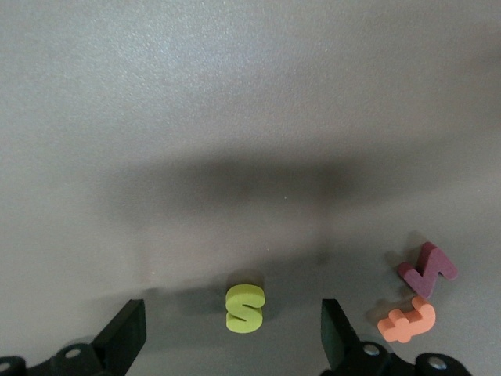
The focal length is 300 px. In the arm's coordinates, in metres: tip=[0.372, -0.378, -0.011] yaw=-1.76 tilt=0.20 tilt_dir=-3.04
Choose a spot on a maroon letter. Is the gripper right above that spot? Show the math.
Maroon letter: pixel (426, 270)
Where the gripper would land: (233, 306)
Error right in the image ~ 0.103 m
Error up in the image ~ 0.019 m
Image right, in the arm's axes = (cos(yaw), sin(yaw)) = (cos(-1.76), sin(-1.76)) = (-0.188, -0.982)
Image up, in the arm's axes = (-sin(yaw), cos(yaw)) = (0.982, -0.188)
Move = error right * image right + error up * image up = 0.103 * (-0.188, -0.982) + 0.019 * (0.982, -0.188) = (-0.001, -0.105) m
Target = tip + move = (0.372, -0.378) + (-0.001, -0.105) = (0.371, -0.483) m
Distance to move = sqrt((-0.001)**2 + (-0.105)**2) = 0.105 m
Lined up (within 0.02 m)? 0.105 >= 0.02, so no
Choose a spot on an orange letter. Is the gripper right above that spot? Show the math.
Orange letter: pixel (407, 321)
Where the gripper would land: (233, 306)
Error right in the image ~ 0.096 m
Error up in the image ~ -0.011 m
Image right, in the arm's axes = (cos(yaw), sin(yaw)) = (cos(-1.76), sin(-1.76)) = (-0.188, -0.982)
Image up, in the arm's axes = (-sin(yaw), cos(yaw)) = (0.982, -0.188)
Move = error right * image right + error up * image up = 0.096 * (-0.188, -0.982) + (-0.011) * (0.982, -0.188) = (-0.029, -0.092) m
Target = tip + move = (0.372, -0.378) + (-0.029, -0.092) = (0.343, -0.470) m
Distance to move = sqrt((-0.029)**2 + (-0.092)**2) = 0.096 m
Lined up (within 0.02 m)? 0.096 >= 0.02, so no
